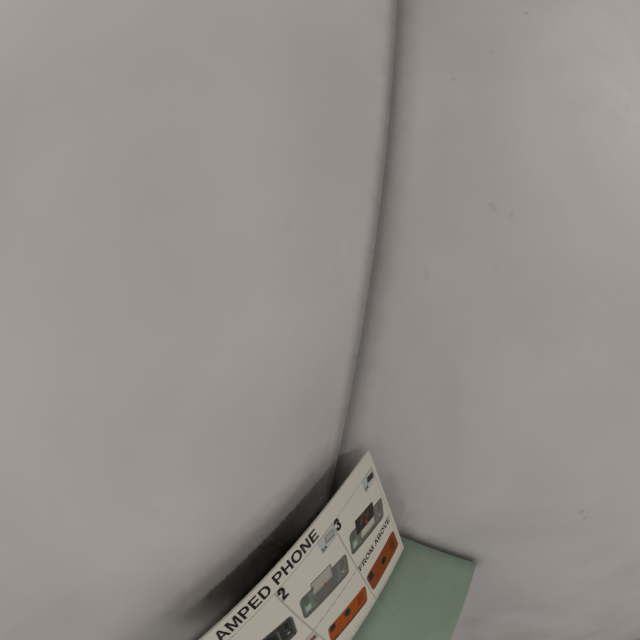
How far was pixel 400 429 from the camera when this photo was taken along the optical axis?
0.456 metres

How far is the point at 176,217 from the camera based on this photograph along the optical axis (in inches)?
5.48

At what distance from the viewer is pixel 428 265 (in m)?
0.362

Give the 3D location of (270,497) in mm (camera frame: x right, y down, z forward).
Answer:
(-67, 240, 340)

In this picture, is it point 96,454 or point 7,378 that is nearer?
point 7,378

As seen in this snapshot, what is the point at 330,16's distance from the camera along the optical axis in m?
0.164

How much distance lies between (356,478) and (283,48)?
0.526 meters

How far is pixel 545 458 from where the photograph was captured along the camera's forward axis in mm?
323

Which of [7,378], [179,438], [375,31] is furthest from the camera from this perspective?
[375,31]

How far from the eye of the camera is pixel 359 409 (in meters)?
0.490

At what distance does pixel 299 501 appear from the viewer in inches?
17.49

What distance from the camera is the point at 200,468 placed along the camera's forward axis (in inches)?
8.21

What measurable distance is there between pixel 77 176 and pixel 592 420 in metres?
0.572

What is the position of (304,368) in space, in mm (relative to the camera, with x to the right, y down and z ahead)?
(-17, 53, 318)

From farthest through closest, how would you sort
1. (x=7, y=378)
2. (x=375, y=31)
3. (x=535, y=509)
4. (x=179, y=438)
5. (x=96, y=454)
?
(x=535, y=509) > (x=375, y=31) > (x=179, y=438) > (x=96, y=454) > (x=7, y=378)

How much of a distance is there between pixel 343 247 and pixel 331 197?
0.214ft

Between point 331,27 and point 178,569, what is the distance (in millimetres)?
560

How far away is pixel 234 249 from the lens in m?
0.184

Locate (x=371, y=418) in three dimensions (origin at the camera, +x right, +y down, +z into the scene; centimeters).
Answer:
(9.0, 17.1, 48.2)

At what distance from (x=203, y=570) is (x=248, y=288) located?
342 mm

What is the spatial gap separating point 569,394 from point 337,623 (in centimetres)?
49.6

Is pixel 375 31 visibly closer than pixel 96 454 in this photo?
No

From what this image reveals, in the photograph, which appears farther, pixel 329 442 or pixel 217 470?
pixel 329 442
